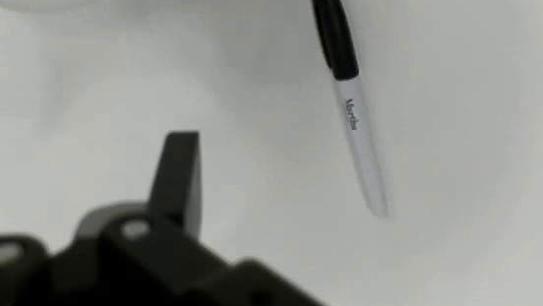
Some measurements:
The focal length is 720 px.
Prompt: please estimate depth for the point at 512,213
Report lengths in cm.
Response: About 41.1 cm from the camera.

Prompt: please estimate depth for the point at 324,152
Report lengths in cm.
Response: 40.2 cm from the camera.

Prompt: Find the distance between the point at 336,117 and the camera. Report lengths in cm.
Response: Roughly 39.1 cm from the viewpoint.

